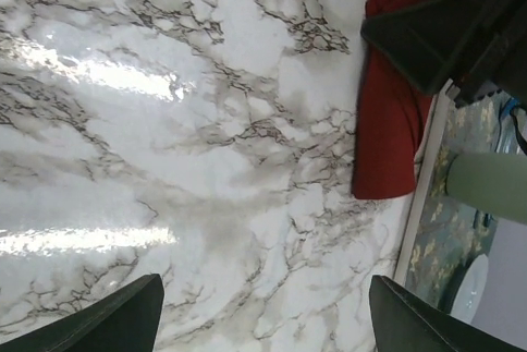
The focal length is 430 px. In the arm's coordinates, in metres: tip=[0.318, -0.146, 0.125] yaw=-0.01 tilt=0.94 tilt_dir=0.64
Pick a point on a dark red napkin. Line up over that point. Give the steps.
Dark red napkin: pixel (392, 109)
Where the gripper would land: (113, 214)
Gap right in the image: about 0.210 m
Gap up in the image: about 0.040 m
Image right, in the arm's axes = (cos(yaw), sin(yaw)) = (cos(-0.01), sin(-0.01)) = (1.000, -0.010)
Image up, in the arm's axes = (-sin(yaw), cos(yaw)) = (0.010, 1.000)
Move = gap right * image right + gap up * image up = 0.210 * (1.000, -0.010) + 0.040 * (0.010, 1.000) = (0.210, 0.038) m
New position = tip + move = (0.318, -0.146) + (0.210, 0.038) = (0.528, -0.108) m
Length of the move = sqrt(0.210^2 + 0.038^2) = 0.213 m
Already lined up (within 0.02 m)? 0.213 >= 0.02, so no
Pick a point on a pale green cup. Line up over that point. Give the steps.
Pale green cup: pixel (509, 186)
Where the gripper would land: (113, 214)
Gap right in the image: about 0.399 m
Gap up in the image: about -0.051 m, after correcting for the viewing angle (in raw pixels, the point is above the landing spot)
Image right, in the arm's axes = (cos(yaw), sin(yaw)) = (cos(-0.01), sin(-0.01)) = (1.000, -0.010)
Image up, in the arm's axes = (-sin(yaw), cos(yaw)) = (0.010, 1.000)
Move = gap right * image right + gap up * image up = 0.399 * (1.000, -0.010) + (-0.051) * (0.010, 1.000) = (0.398, -0.055) m
New position = tip + move = (0.318, -0.146) + (0.398, -0.055) = (0.716, -0.201) m
Length of the move = sqrt(0.398^2 + (-0.055)^2) = 0.402 m
Already lined up (within 0.02 m)? 0.402 >= 0.02, so no
